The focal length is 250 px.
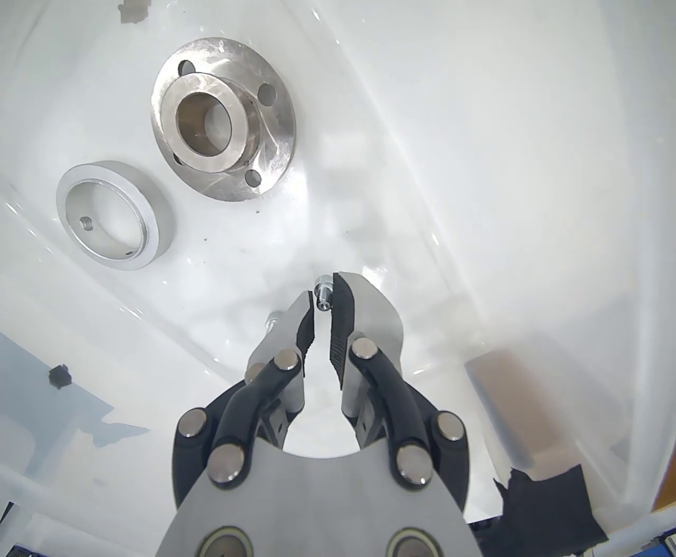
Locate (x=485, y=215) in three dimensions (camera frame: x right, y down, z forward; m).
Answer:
(0.082, -0.034, 0.132)

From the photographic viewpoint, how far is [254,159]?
0.398 feet

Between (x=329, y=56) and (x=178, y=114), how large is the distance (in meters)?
0.069

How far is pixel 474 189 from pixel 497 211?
0.74 inches

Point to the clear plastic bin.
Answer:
(529, 157)

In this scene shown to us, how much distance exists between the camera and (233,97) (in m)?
0.101

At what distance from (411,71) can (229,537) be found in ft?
0.516

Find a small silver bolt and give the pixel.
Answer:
(322, 290)

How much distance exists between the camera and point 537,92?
0.340ft

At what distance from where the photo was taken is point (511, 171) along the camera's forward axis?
0.121 meters

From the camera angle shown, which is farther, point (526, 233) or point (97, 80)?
point (526, 233)

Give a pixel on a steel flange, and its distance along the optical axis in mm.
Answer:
(224, 118), 115 mm

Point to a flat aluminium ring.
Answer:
[113, 212]

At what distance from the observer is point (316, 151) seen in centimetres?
12.0

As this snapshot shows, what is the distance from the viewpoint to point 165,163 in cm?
12.5

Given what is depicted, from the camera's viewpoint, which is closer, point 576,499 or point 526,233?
point 576,499

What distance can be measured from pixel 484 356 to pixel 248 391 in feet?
0.534

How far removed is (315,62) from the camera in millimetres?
101

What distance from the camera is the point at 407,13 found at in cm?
9.2

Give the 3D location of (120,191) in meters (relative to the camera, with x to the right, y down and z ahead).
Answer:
(-0.107, -0.045, 0.124)

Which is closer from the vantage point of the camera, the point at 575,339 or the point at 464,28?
the point at 464,28
